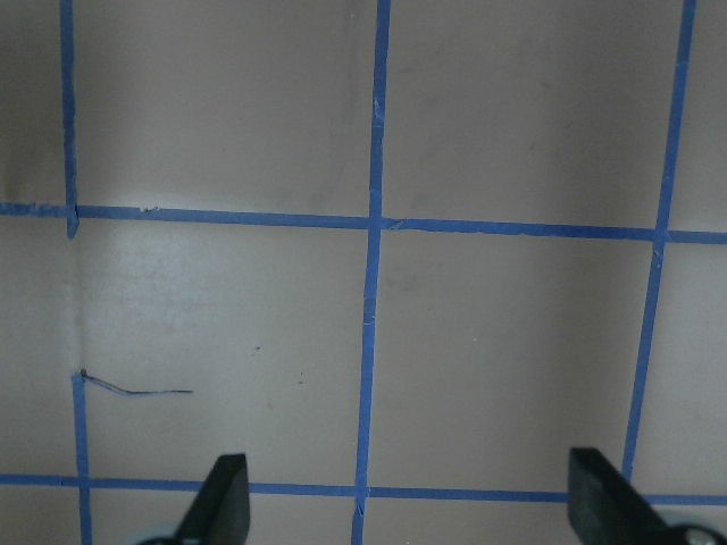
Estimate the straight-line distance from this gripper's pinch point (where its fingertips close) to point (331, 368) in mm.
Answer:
298

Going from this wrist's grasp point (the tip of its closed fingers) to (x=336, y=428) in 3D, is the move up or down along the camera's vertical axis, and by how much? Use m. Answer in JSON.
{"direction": "down", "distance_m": 0.079}

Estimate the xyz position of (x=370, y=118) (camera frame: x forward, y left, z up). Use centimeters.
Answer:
(42.0, -0.4, 12.2)

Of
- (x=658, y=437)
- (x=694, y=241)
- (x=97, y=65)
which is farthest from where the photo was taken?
(x=658, y=437)

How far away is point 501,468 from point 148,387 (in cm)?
31.8

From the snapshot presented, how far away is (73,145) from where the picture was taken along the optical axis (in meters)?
0.419

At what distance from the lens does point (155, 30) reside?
406 millimetres

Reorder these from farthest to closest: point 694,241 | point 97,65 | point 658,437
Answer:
1. point 658,437
2. point 694,241
3. point 97,65

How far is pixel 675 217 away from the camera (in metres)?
0.437

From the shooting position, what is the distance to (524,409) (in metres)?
0.464

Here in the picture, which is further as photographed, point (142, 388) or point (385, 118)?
point (142, 388)

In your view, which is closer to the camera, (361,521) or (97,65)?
(97,65)

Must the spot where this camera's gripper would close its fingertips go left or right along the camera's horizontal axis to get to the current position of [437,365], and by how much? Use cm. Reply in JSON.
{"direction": "right", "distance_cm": 5.0}

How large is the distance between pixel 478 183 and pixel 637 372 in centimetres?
21.8

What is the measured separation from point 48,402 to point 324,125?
0.335m

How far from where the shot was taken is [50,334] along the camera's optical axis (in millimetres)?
445

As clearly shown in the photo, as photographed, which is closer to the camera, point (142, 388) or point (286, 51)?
point (286, 51)

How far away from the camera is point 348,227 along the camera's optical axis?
434mm

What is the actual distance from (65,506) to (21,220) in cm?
25.6

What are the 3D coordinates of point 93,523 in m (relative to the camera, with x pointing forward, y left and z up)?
(0.475, 0.246, -0.227)

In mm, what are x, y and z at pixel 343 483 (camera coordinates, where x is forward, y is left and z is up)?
(473, 20, -188)

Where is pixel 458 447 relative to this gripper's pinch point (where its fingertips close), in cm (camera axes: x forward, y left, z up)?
(30.9, -7.0, -9.8)

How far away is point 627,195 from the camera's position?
43.4 cm

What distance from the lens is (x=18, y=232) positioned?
43.0 cm

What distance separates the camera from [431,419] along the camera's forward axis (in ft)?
1.522

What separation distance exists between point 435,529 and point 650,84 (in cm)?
42.2

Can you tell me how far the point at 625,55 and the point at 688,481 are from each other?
37.9 cm
